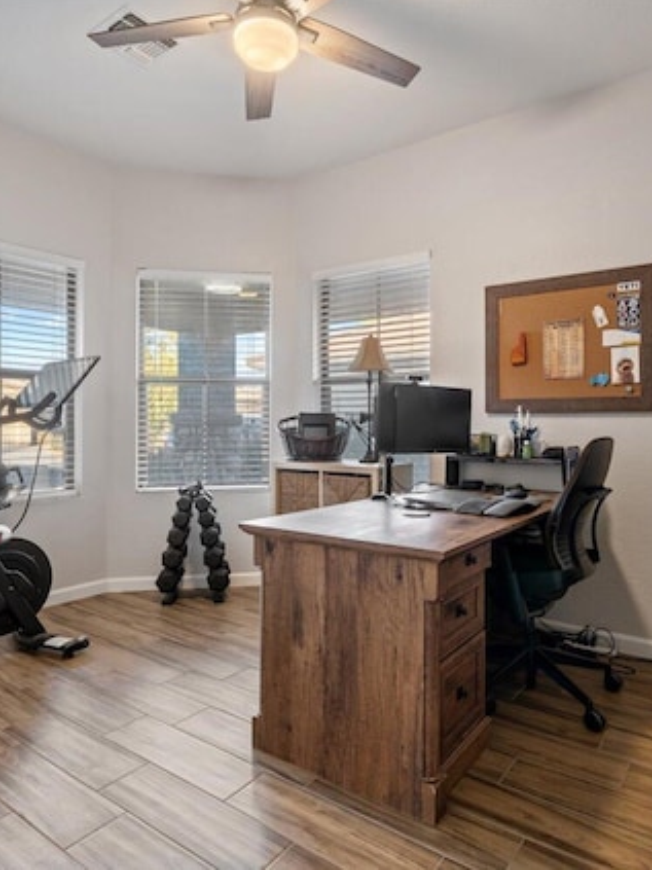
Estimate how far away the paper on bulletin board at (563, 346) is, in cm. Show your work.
Edge pixels: (563, 320), (563, 380)
Physical size ≈ 32.2 cm
Size in pixels = 380 - 320 = 60 px
Focal length ≈ 580 px
Distance from the camera = focal length × physical size / size in pixels = 580 × 32.2 / 60 = 311.3 cm
